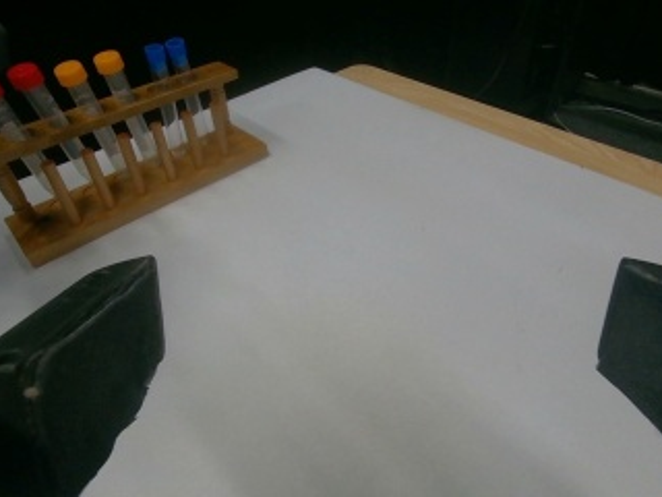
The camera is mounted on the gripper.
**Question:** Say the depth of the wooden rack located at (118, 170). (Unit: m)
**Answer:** 0.428 m

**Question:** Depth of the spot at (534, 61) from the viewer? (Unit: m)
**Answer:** 1.526 m

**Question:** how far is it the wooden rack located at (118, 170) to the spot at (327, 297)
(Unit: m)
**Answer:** 0.248 m

